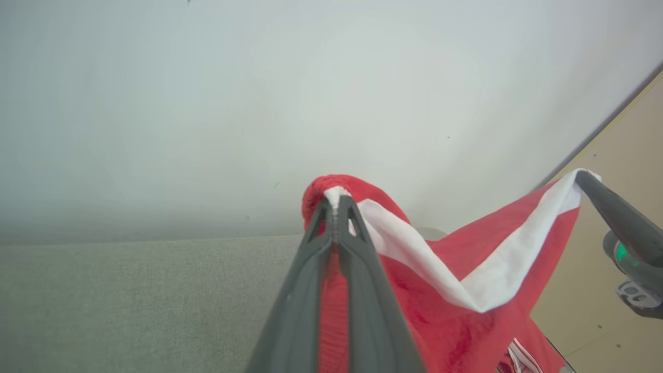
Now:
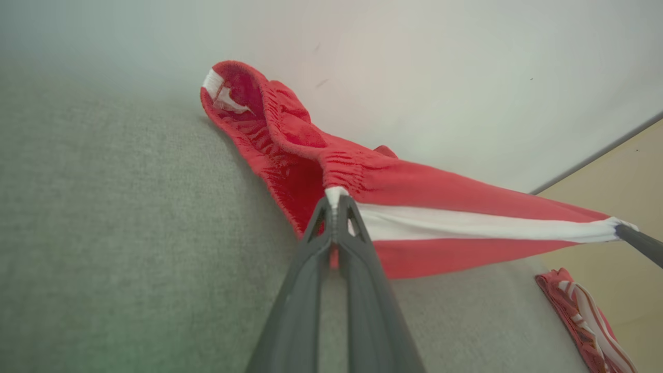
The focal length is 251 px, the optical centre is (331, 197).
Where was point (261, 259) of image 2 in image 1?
[215, 346]
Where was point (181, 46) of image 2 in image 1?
[167, 206]
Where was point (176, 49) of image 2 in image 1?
[164, 208]
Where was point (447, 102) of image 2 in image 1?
[371, 176]
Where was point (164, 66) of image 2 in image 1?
[158, 218]
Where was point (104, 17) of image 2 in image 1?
[118, 205]
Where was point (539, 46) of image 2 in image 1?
[429, 121]
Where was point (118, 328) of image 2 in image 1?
out of view
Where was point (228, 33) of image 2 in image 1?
[195, 191]
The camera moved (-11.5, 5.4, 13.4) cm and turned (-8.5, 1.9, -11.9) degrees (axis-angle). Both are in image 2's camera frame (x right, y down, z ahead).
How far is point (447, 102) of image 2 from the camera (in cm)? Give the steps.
In image 1: (371, 176)
Lens distortion: small
With the camera's turn undone = (371, 176) rotated by (8.5, -1.9, 11.9) degrees = (371, 146)
Parallax in x = 371 - 447 = -76 px
Pixels from centre = 371 - 331 = 40 px
Depth = (focal length * move right - pixels from centre * move ahead) / parallax = (251 * (-11.5) - 40 * 13.4) / (-76) = (-2886.5 - 536) / (-76) = -3422.5 / (-76) = 45.0 cm
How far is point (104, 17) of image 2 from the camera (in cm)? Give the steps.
In image 1: (118, 205)
Lens distortion: too large to triangulate
Depth ≈ 20.6 cm
